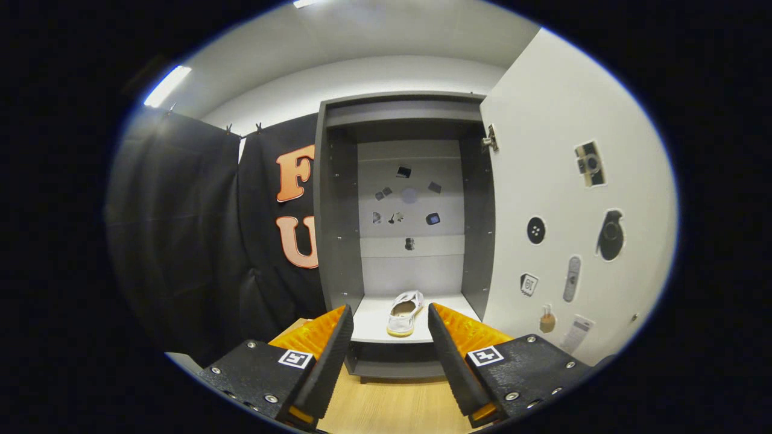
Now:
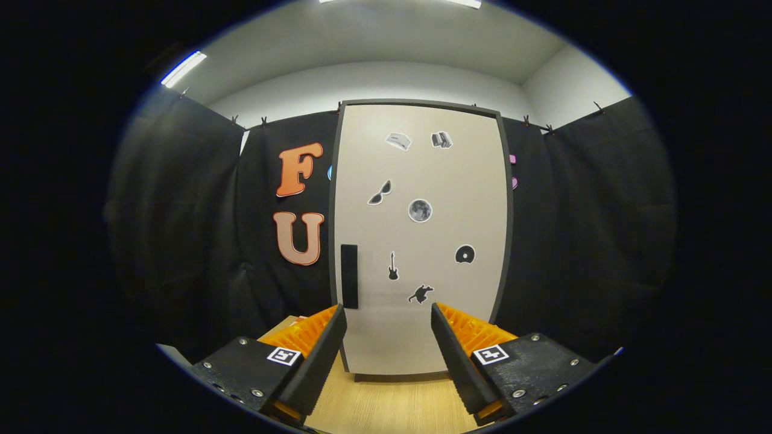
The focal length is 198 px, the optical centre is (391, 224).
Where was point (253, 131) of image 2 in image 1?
[249, 138]
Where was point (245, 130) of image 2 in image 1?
[241, 138]
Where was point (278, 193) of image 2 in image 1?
[279, 198]
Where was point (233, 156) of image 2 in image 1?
[232, 165]
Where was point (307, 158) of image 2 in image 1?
[304, 161]
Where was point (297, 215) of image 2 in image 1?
[299, 219]
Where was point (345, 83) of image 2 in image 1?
[338, 82]
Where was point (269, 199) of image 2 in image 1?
[270, 205]
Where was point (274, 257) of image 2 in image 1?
[280, 261]
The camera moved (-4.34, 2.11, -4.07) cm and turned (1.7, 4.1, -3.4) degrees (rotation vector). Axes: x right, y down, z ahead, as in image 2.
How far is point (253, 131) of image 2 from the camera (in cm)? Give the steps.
Match in image 1: (249, 138)
Lens distortion: too large to triangulate
Depth ≈ 93.9 cm
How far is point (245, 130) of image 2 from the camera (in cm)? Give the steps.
Match in image 1: (241, 138)
Lens distortion: too large to triangulate
Depth ≈ 94.2 cm
